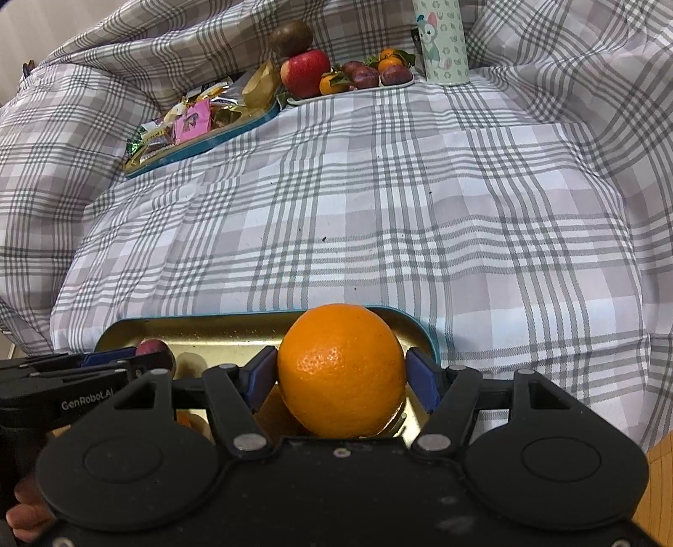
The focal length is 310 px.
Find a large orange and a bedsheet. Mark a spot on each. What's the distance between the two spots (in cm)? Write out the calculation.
Large orange: pixel (342, 381), depth ≈ 11.5 cm
Bedsheet: pixel (503, 209), depth ≈ 21.6 cm
Offset in the image plane ≈ 15.4 cm
Depth offset = 21.6 - 11.5 = 10.1 cm
Straight-line distance = √(offset in the image plane² + depth offset²) = √(15.4² + 10.1²) = 18.4 cm
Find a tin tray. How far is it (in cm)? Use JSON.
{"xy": [202, 342], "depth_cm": 24.0}
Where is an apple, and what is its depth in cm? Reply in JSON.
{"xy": [302, 71], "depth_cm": 37.2}
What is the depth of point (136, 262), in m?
0.303
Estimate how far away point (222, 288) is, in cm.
24.1
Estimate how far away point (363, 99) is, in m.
0.365
